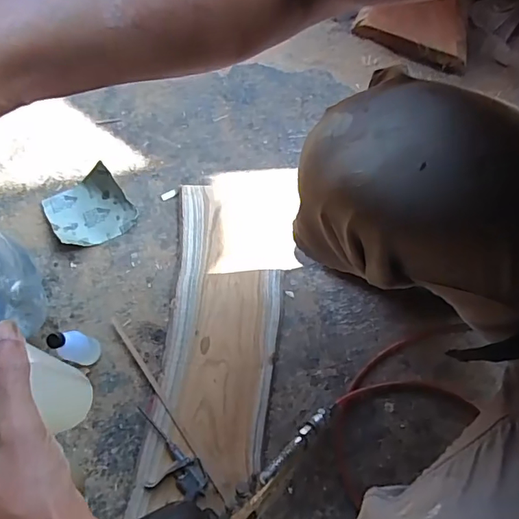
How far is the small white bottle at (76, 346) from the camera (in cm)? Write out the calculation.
Opposite edges: (47, 335), (99, 358)
Actual span ≈ 8.1 cm
Apparent span = √((99 - 47)² + (358 - 335)²) = 57 px
Focal length ≈ 470 px
Depth = focal length × actual span / apparent span = 470 × 8.1 / 57 = 66.8 cm
